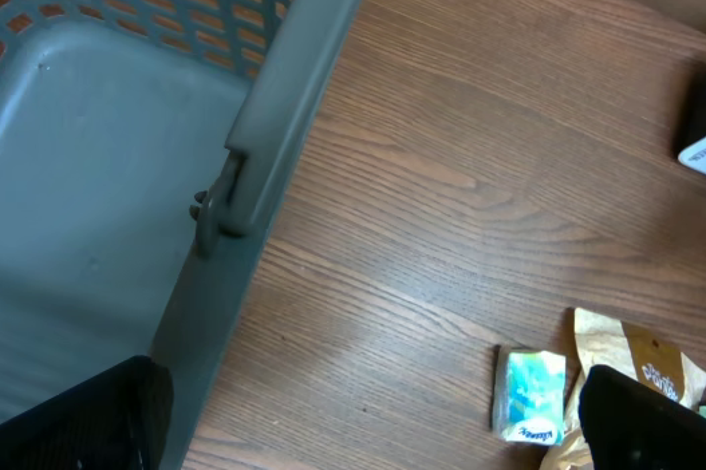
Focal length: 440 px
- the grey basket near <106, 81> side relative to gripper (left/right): left
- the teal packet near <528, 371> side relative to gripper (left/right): right
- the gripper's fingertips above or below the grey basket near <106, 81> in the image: below
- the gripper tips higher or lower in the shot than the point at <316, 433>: higher
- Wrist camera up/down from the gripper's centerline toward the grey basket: up
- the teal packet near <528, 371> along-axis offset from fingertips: 19.7 centimetres
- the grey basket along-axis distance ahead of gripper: 29.5 centimetres
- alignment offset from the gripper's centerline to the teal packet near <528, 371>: right 12.9 centimetres and down 18.7 centimetres
